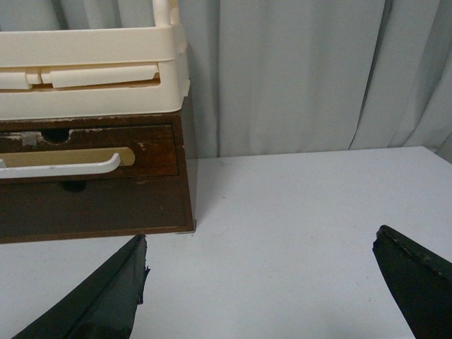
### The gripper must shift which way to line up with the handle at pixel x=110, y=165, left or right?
left

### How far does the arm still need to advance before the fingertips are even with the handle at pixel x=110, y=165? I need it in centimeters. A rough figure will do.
26 centimeters

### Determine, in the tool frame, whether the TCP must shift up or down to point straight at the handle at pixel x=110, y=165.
down

